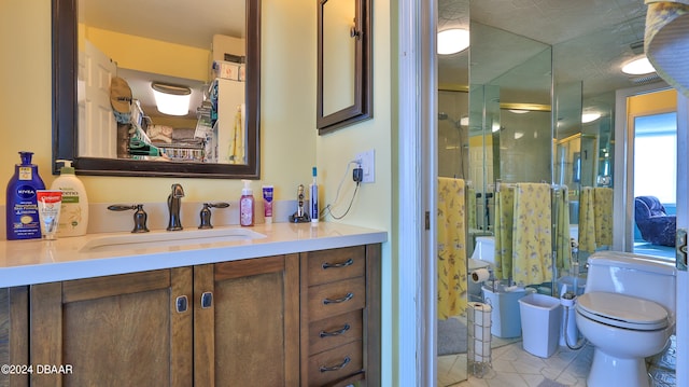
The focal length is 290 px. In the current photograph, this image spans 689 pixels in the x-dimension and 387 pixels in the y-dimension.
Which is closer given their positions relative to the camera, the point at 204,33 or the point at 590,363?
the point at 204,33

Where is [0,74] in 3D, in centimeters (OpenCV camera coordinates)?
(-121, -42, 101)

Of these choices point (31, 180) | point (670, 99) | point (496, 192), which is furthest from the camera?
point (496, 192)

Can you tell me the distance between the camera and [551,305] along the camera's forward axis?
6.47 ft

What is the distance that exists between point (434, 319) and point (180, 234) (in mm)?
1064

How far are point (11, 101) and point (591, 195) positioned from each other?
11.2 ft

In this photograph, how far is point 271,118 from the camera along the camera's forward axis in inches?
58.4

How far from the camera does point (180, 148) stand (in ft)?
4.28

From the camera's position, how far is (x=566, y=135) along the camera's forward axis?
2.46 metres

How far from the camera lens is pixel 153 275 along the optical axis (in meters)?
0.76

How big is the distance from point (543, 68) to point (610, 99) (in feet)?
1.87

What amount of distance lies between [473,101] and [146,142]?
2.36m

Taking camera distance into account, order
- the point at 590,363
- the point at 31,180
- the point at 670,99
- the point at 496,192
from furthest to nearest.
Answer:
1. the point at 496,192
2. the point at 590,363
3. the point at 670,99
4. the point at 31,180

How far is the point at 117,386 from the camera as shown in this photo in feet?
2.44

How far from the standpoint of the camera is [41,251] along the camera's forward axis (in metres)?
0.80

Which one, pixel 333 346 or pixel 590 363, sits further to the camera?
pixel 590 363

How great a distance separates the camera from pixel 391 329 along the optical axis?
111cm

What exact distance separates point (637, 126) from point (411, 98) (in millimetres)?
1822

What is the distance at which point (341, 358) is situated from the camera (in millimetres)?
1097

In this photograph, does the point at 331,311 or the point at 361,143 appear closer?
the point at 331,311

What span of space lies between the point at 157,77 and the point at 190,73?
0.13 meters

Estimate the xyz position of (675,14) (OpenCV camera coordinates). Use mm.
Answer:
(481, -259, 419)

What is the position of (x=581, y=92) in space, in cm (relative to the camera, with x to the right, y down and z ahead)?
(196, -83, 238)
